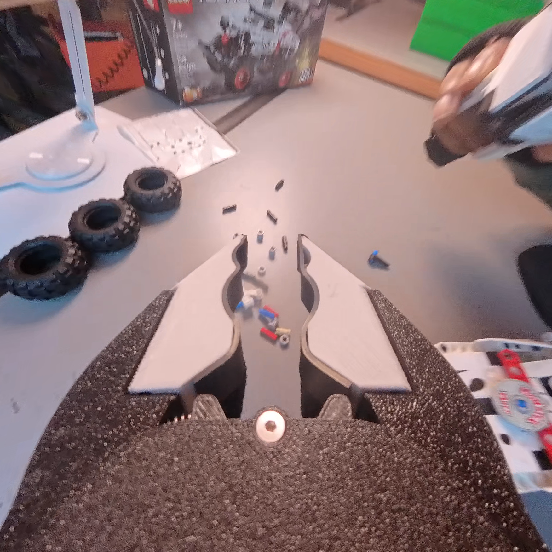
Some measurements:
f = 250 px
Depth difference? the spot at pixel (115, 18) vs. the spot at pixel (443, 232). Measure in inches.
43.7

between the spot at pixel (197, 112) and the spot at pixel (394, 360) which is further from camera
spot at pixel (197, 112)

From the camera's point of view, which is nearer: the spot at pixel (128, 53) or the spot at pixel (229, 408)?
spot at pixel (229, 408)

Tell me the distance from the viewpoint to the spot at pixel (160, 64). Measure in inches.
13.7

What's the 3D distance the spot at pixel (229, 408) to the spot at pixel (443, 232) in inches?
12.2

